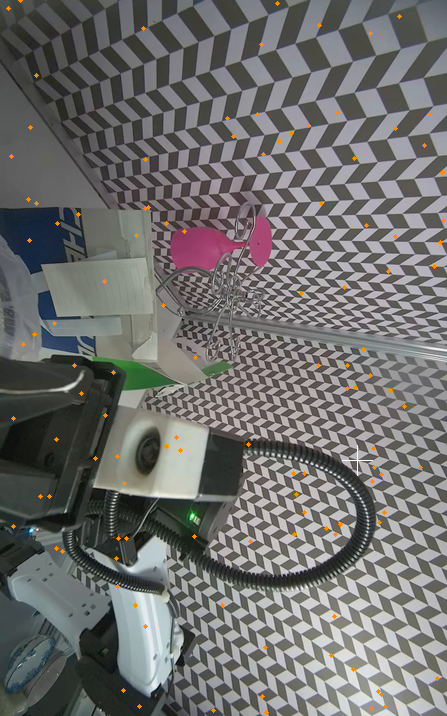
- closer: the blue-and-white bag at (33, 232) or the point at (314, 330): blue-and-white bag at (33, 232)
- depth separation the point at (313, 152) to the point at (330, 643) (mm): 175
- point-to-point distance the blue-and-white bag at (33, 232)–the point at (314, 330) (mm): 639
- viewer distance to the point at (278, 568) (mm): 594
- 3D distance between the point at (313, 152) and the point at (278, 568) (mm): 800
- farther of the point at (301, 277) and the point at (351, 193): point at (301, 277)
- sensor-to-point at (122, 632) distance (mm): 286
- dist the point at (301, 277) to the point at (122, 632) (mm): 665
